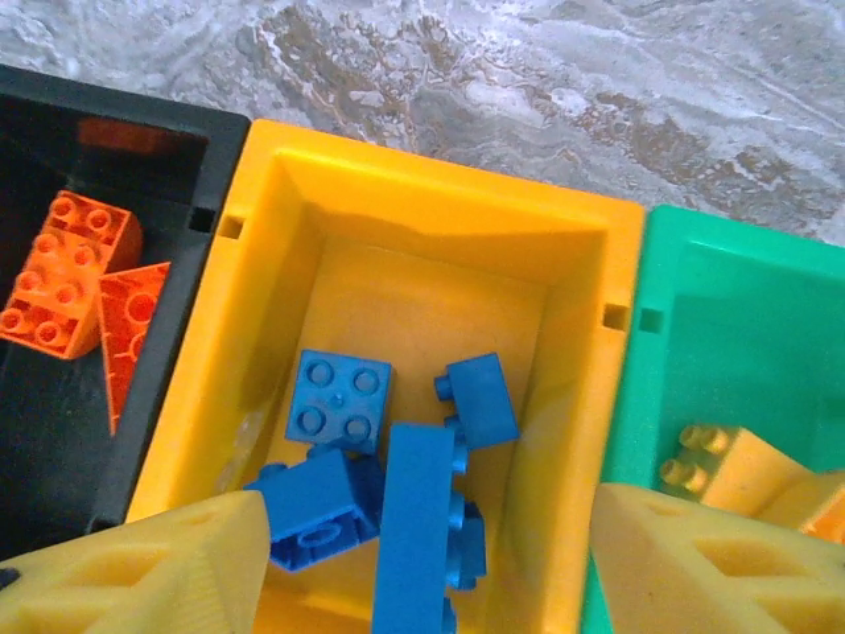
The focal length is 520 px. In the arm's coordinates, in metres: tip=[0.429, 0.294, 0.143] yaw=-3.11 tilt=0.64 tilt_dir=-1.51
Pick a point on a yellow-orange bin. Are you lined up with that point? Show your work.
Yellow-orange bin: at (436, 178)
Going straight down, the gripper lands at: (434, 480)
Error right in the image ≈ 0.003 m
Error up in the image ≈ 0.086 m
Image right, in the arm's axes = (cos(yaw), sin(yaw)) = (cos(-3.11), sin(-3.11)) = (-1.000, -0.032)
Image up, in the arm's axes = (-sin(yaw), cos(yaw)) = (0.032, -1.000)
Move = error right · image right + error up · image up = 0.003 · (-1.000, -0.032) + 0.086 · (0.032, -1.000) = (0.000, -0.086) m
Target = tip + move = (0.429, 0.294) + (0.000, -0.086) = (0.429, 0.208) m
Length of the move = √(0.000² + (-0.086)²) = 0.086 m
Lined up (within 0.02 m)? 0.086 ≥ 0.02, so no
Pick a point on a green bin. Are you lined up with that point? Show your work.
Green bin: at (740, 266)
Going straight down, the gripper lands at: (434, 480)
Error right in the image ≈ 0.093 m
Error up in the image ≈ 0.060 m
Image right, in the arm's axes = (cos(yaw), sin(yaw)) = (cos(-3.11), sin(-3.11)) = (-1.000, -0.032)
Image up, in the arm's axes = (-sin(yaw), cos(yaw)) = (0.032, -1.000)
Move = error right · image right + error up · image up = 0.093 · (-1.000, -0.032) + 0.060 · (0.032, -1.000) = (-0.091, -0.063) m
Target = tip + move = (0.429, 0.294) + (-0.091, -0.063) = (0.338, 0.231) m
Length of the move = √((-0.091)² + (-0.063)²) = 0.111 m
Lined up (within 0.02 m)? 0.111 ≥ 0.02, so no
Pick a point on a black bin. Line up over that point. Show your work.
Black bin: at (172, 132)
Going straight down, the gripper lands at: (434, 480)
Error right in the image ≈ -0.077 m
Error up in the image ≈ 0.103 m
Image right, in the arm's axes = (cos(yaw), sin(yaw)) = (cos(-3.11), sin(-3.11)) = (-1.000, -0.032)
Image up, in the arm's axes = (-sin(yaw), cos(yaw)) = (0.032, -1.000)
Move = error right · image right + error up · image up = -0.077 · (-1.000, -0.032) + 0.103 · (0.032, -1.000) = (0.080, -0.101) m
Target = tip + move = (0.429, 0.294) + (0.080, -0.101) = (0.509, 0.193) m
Length of the move = √(0.080² + (-0.101)²) = 0.129 m
Lined up already (within 0.02 m)? 0.129 ≥ 0.02, so no
